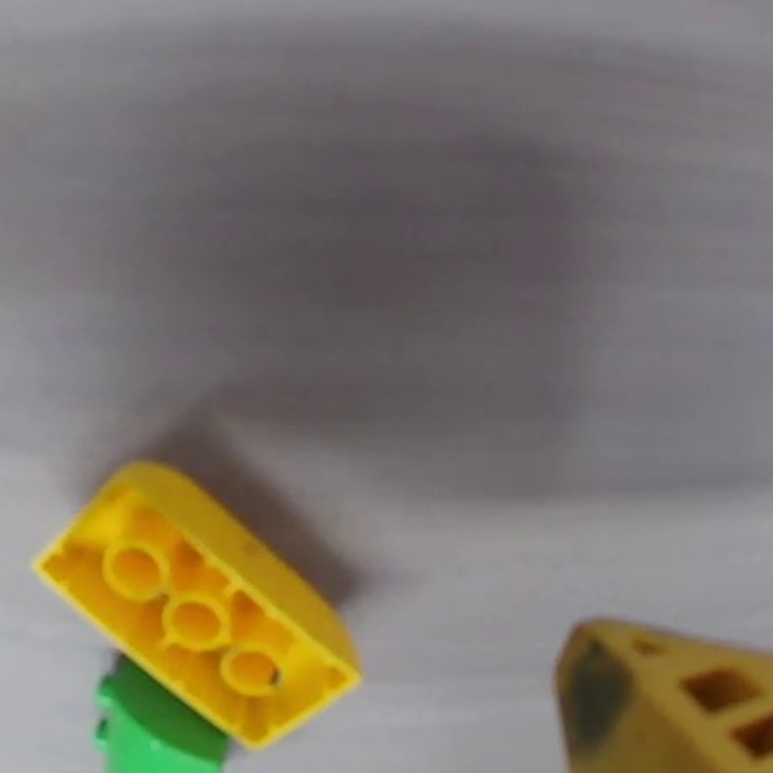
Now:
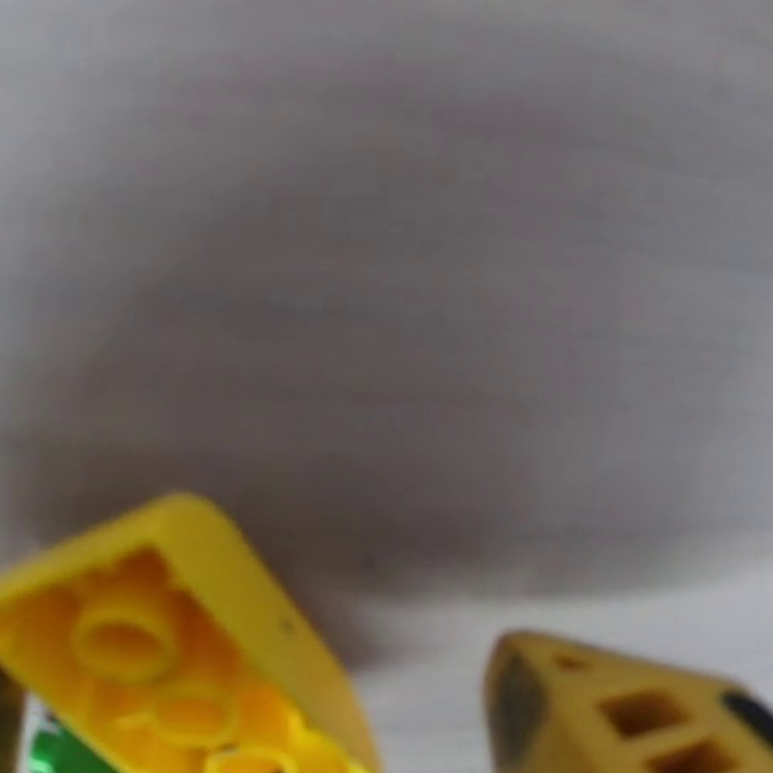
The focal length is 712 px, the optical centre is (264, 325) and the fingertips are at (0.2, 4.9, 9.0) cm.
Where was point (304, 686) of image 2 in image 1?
[270, 587]
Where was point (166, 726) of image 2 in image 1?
[182, 635]
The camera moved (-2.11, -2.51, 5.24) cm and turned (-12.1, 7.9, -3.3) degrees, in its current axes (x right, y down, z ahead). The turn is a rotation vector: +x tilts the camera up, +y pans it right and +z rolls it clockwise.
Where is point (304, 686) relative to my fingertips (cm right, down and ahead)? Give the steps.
Match in image 1: (270, 587)
Lens distortion: small
Corrected for the turn = (270, 587) rotated by (12.1, -7.9, 3.3) degrees = (163, 425)
Parallax in y = 425 - 686 = -261 px
Pixels from centre = 425 - 325 = 100 px
Depth = (focal length * move down - pixels from centre * move ahead) / parallax = (712 * (-2.51) - 100 * 5.24) / (-261) = (-1787.12 - 524) / (-261) = -2311.12 / (-261) = 8.9 cm
Right of the camera ~ 0.6 cm
Down from the camera ~ 5.0 cm
Offset = (right, down, depth) - fingertips = (0.6, 5.0, 8.9) - (0.2, 4.9, 9.0) = (0.4, 0.1, -0.1) cm
Between the fingers? yes
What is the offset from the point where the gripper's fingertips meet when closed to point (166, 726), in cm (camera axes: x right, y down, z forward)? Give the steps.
Match in image 1: (182, 635)
Lens distortion: too large to triangulate
Estimated depth ~ 8.0 cm
Right of the camera ~ -1.3 cm
Down from the camera ~ 5.2 cm
Offset = (right, down, depth) - fingertips = (-1.3, 5.2, 8.0) - (0.2, 4.9, 9.0) = (-1.5, 0.3, -1.0) cm
Between the fingers? yes
